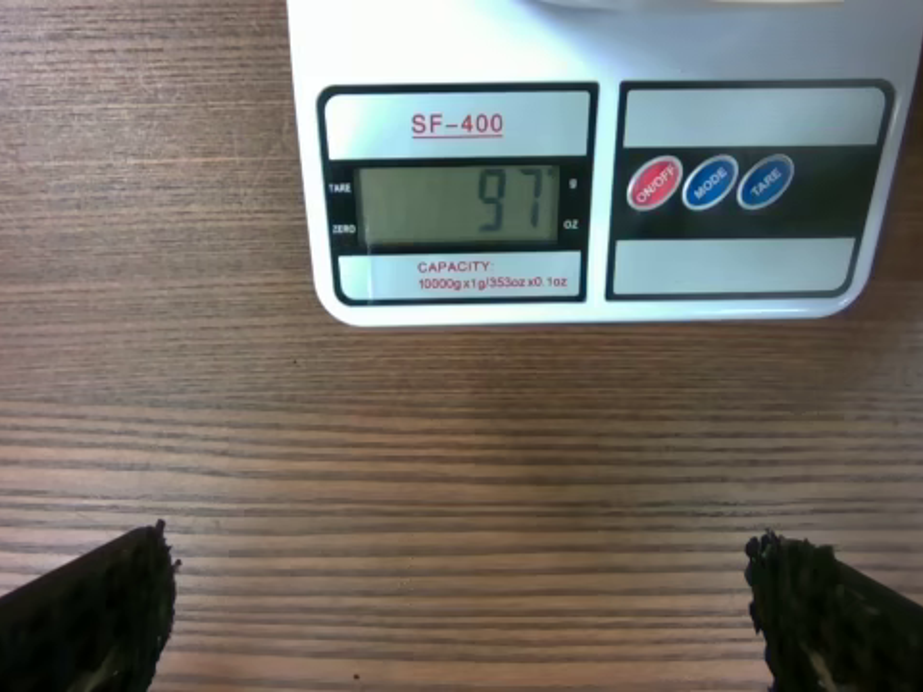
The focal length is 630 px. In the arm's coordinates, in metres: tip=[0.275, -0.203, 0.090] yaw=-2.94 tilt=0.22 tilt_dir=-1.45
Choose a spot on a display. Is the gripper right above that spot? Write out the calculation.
Display: at (464, 204)
Going straight down, the gripper lands at: (468, 379)
Gap right in the picture ≈ -0.002 m
Gap up in the picture ≈ 0.052 m
Picture right, in the arm's axes = (cos(yaw), sin(yaw)) = (cos(-2.94), sin(-2.94)) = (-0.980, -0.200)
Picture up, in the arm's axes = (-sin(yaw), cos(yaw)) = (0.200, -0.980)
Move = gap right * picture right + gap up * picture up = -0.002 * (-0.980, -0.200) + 0.052 * (0.200, -0.980) = (0.012, -0.051) m
New position = tip + move = (0.275, -0.203) + (0.012, -0.051) = (0.287, -0.254) m
Length of the move = sqrt(0.012^2 + (-0.051)^2) = 0.052 m
Lined up (within 0.02 m)? 0.052 >= 0.02, so no
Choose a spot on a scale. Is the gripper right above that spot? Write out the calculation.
Scale: at (579, 164)
Going straight down, the gripper lands at: (468, 379)
Gap right in the picture ≈ 0.027 m
Gap up in the picture ≈ 0.063 m
Picture right, in the arm's axes = (cos(yaw), sin(yaw)) = (cos(-2.94), sin(-2.94)) = (-0.980, -0.200)
Picture up, in the arm's axes = (-sin(yaw), cos(yaw)) = (0.200, -0.980)
Move = gap right * picture right + gap up * picture up = 0.027 * (-0.980, -0.200) + 0.063 * (0.200, -0.980) = (-0.014, -0.067) m
New position = tip + move = (0.275, -0.203) + (-0.014, -0.067) = (0.261, -0.270) m
Length of the move = sqrt((-0.014)^2 + (-0.067)^2) = 0.068 m
Lined up (within 0.02 m)? 0.068 >= 0.02, so no
